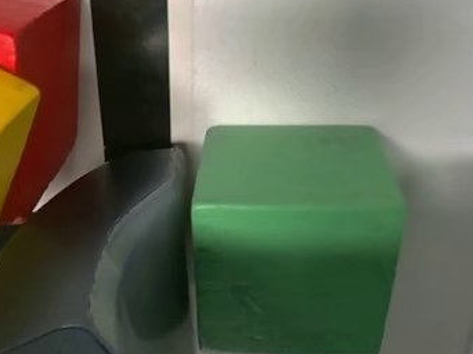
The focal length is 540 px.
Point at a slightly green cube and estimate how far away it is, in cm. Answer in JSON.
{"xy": [299, 213], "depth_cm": 10.1}
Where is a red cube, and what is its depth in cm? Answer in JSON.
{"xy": [20, 24], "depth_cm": 9.6}
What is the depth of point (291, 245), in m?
0.10
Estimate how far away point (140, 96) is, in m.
0.14
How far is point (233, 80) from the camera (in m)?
0.13
